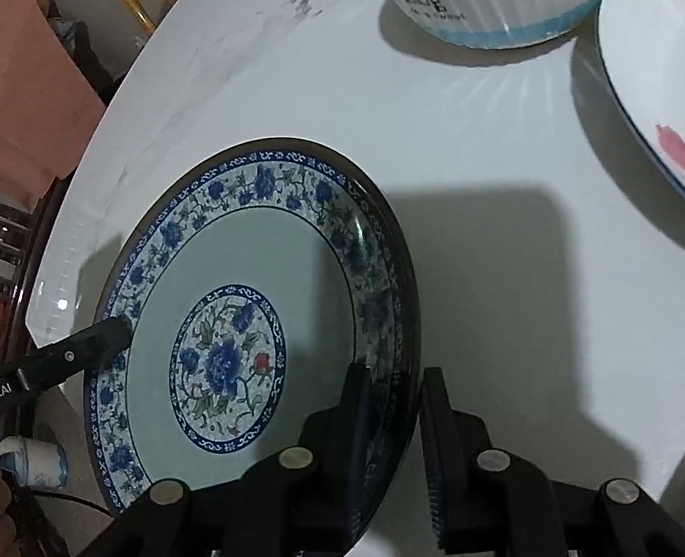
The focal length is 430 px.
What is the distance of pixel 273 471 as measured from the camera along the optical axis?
76 millimetres

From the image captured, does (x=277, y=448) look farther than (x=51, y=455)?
No

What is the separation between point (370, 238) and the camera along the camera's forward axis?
13.9 centimetres

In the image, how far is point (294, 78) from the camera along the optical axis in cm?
24.3

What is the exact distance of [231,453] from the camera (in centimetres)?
16.2

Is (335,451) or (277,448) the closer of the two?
(335,451)

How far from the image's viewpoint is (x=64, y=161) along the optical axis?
172.9 cm

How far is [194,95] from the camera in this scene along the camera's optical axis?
32.1 cm

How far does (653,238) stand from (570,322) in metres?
0.041

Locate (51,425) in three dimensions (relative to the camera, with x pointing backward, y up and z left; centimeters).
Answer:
(-174.3, -77.1, 155.3)

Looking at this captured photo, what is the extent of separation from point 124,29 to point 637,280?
2.336 m

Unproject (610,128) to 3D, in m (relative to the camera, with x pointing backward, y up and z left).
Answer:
(-0.127, 0.056, -0.099)

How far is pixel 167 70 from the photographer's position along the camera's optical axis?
0.392m

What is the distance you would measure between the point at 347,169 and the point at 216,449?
127 millimetres

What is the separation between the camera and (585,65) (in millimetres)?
140

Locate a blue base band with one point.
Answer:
(507, 36)

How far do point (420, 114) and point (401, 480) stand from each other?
152 mm

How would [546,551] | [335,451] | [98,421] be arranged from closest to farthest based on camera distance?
[546,551] < [335,451] < [98,421]
